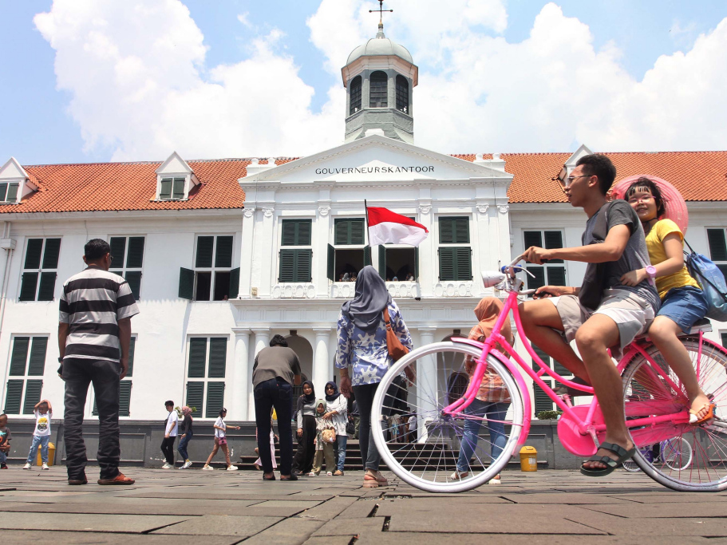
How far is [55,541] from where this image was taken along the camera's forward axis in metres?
1.61

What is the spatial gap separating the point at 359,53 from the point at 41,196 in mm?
13375

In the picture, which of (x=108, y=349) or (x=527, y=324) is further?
(x=108, y=349)

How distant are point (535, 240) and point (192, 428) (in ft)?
40.2

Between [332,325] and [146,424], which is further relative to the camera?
[332,325]

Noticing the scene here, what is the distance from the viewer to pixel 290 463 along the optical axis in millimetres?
6212

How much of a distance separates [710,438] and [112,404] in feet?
13.5

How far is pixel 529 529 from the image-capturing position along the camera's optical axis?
1874 mm

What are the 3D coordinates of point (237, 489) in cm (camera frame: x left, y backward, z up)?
(89, -419, -153)

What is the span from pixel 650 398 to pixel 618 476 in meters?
4.24

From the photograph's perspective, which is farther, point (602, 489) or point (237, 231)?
point (237, 231)

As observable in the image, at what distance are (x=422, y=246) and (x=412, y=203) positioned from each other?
4.96 feet

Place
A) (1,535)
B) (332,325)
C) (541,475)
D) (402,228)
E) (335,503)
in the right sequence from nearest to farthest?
(1,535) < (335,503) < (402,228) < (541,475) < (332,325)

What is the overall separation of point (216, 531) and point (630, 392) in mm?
2505

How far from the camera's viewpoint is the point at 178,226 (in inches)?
812

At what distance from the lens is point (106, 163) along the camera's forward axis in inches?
1008

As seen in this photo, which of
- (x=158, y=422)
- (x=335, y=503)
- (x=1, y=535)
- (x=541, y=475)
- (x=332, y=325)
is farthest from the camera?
(x=332, y=325)

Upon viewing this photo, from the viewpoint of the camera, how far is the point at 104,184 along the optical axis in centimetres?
2334

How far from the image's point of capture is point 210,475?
374 inches

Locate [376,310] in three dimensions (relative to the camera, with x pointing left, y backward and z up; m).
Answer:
(-0.11, -5.06, -0.32)

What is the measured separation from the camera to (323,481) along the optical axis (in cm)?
672

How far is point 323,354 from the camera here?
1825 centimetres

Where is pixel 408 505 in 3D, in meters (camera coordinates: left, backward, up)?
(-0.21, -2.69, -1.05)
